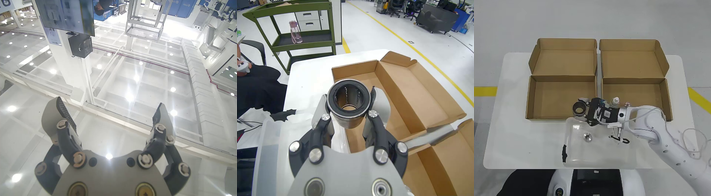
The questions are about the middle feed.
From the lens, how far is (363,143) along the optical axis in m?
0.27

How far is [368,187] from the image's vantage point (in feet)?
0.14

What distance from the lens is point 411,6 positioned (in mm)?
2849

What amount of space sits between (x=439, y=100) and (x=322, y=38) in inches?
46.64

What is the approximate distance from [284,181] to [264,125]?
0.16 meters

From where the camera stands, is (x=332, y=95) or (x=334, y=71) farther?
(x=334, y=71)

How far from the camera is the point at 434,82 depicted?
1.244 ft

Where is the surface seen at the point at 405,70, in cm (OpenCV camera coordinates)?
(26.3, -11.6, 42.9)

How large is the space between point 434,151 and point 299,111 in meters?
0.35

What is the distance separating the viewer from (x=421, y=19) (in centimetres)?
235.9

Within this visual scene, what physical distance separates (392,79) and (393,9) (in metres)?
4.16

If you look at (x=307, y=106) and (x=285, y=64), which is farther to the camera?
(x=285, y=64)

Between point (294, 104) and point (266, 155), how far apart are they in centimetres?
19.1

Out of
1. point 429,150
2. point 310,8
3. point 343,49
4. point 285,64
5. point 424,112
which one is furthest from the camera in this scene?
point 343,49

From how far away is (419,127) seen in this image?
24.2 centimetres

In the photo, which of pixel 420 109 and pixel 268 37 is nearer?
pixel 420 109

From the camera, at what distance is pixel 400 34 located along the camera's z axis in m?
2.07

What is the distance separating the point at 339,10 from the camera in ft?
4.39

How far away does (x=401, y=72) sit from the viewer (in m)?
0.39

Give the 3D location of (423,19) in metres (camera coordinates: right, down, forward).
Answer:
(2.044, -2.165, 2.309)

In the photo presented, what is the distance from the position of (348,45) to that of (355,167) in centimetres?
195.0

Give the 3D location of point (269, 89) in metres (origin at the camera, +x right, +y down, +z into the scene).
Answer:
(-0.380, -0.019, 0.385)

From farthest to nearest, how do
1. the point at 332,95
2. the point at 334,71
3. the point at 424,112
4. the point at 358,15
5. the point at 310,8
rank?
the point at 358,15, the point at 310,8, the point at 334,71, the point at 424,112, the point at 332,95
